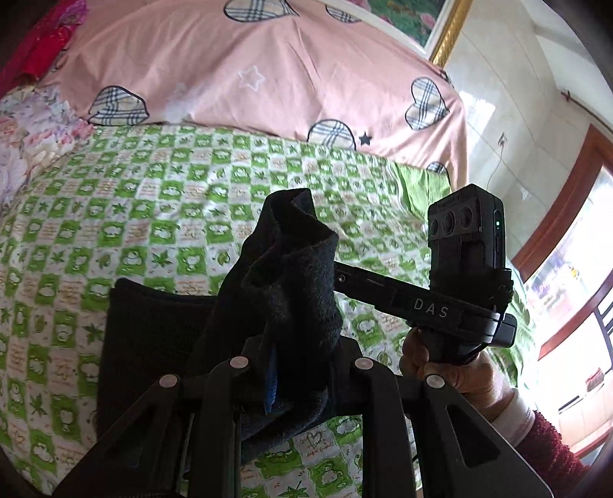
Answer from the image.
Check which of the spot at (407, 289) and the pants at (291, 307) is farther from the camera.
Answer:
That's the spot at (407, 289).
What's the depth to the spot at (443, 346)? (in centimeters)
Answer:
Somewhere near 13.0 cm.
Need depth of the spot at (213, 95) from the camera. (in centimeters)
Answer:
It's 38.3 cm away.
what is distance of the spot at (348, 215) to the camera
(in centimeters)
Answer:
46.9 cm, roughly.
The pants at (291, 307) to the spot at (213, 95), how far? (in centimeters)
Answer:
Around 49.8 cm, point to point.
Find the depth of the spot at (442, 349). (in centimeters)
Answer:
Its depth is about 13.0 cm.
